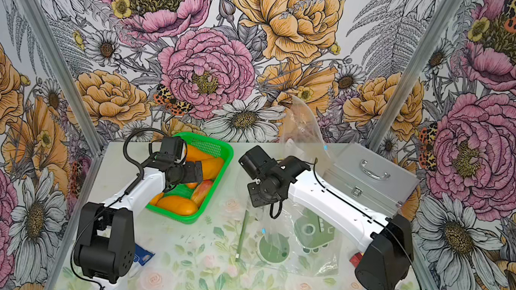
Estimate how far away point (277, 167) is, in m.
0.604
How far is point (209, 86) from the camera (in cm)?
105.2
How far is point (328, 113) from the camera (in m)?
1.156
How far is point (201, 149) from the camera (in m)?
1.177
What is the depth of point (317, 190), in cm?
55.7
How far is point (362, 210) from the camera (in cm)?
51.5
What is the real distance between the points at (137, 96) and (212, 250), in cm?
63.0
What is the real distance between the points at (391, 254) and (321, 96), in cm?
75.5
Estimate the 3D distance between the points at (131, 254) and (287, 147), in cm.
66.8
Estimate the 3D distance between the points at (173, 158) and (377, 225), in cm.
49.9
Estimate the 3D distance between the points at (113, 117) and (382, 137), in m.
1.113
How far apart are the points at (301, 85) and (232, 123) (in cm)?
30.6
